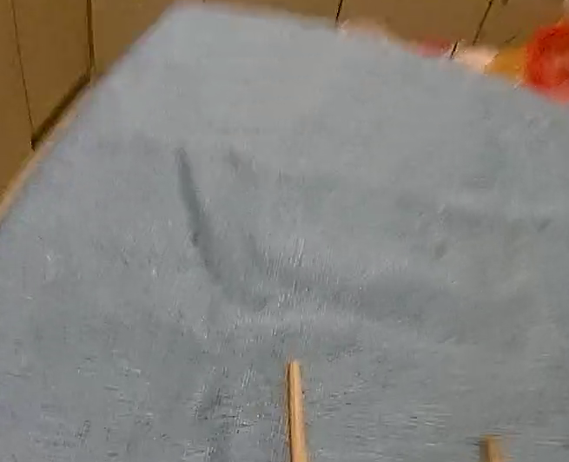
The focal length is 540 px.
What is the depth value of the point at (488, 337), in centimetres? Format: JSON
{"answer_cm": 24.8}
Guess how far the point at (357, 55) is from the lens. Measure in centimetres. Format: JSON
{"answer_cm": 43.1}
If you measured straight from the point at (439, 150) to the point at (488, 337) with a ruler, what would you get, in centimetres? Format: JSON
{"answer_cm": 15.0}
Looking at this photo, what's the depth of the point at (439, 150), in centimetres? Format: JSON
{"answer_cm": 35.2}
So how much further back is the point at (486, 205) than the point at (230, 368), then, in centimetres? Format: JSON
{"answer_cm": 10.4}
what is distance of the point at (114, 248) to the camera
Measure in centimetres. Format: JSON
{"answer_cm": 25.4}
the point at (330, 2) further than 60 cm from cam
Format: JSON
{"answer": true}
